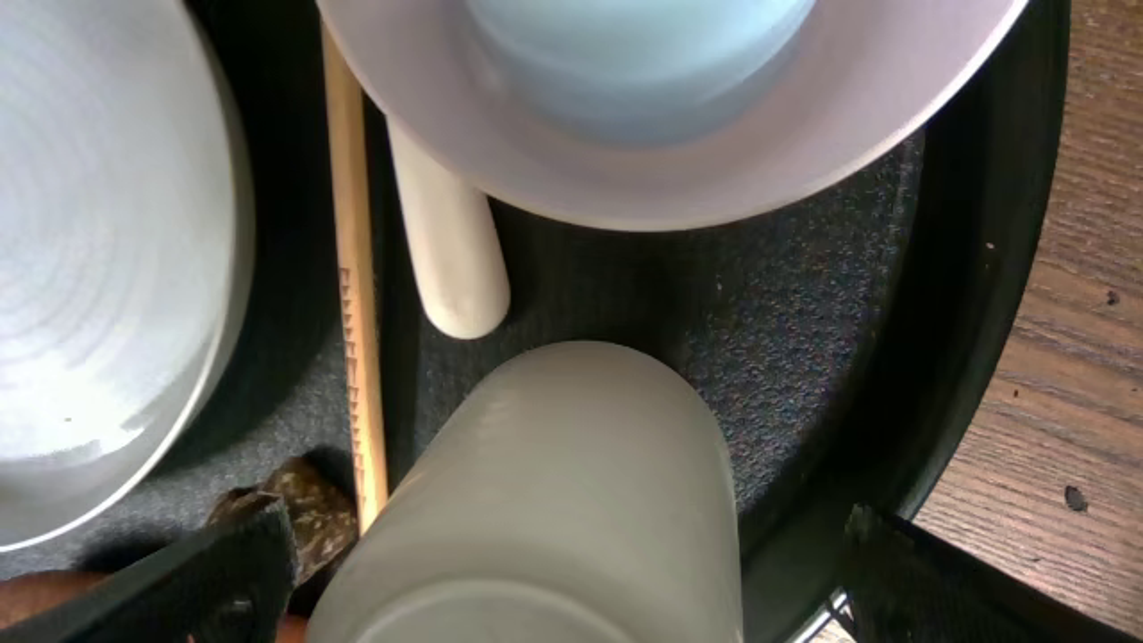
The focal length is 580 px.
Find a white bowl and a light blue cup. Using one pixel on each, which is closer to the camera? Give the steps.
White bowl: at (886, 52), depth ≈ 10.4 cm
Light blue cup: at (640, 70), depth ≈ 13.5 cm
Comparison: 10.4 < 13.5
Closer: white bowl
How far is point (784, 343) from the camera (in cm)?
13.9
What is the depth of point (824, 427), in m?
0.139
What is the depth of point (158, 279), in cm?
15.9
